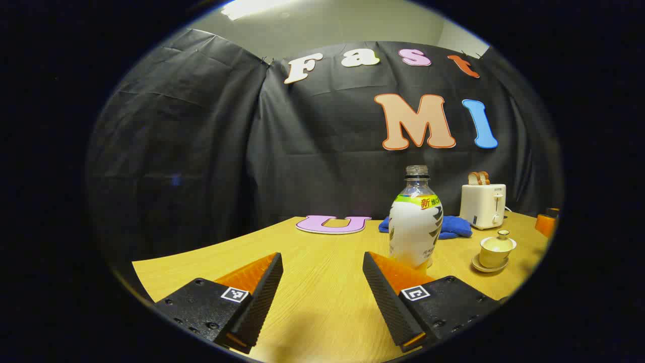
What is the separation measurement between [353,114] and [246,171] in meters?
0.670

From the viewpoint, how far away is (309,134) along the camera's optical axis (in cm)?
83.8

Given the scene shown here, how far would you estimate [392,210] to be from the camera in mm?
160

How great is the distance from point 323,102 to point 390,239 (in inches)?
33.86

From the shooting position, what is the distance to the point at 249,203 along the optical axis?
0.831m

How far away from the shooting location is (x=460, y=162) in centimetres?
55.6

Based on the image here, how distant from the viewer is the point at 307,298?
0.190m

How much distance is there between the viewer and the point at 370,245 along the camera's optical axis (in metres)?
0.420

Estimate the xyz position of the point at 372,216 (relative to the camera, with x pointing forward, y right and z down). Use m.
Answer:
(0.766, 0.246, 0.183)

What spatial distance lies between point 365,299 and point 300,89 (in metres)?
1.106

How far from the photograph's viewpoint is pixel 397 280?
3.19 inches

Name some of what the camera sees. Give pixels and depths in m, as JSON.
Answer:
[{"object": "light wooden table", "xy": [322, 252], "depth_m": 0.387}]

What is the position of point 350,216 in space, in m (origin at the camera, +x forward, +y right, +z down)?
(0.803, 0.141, 0.187)

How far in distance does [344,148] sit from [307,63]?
793 mm

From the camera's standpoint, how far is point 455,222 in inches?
15.25

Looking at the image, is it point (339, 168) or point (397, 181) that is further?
point (339, 168)

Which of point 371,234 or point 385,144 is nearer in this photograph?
point 371,234

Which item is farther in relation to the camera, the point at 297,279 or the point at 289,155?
the point at 289,155
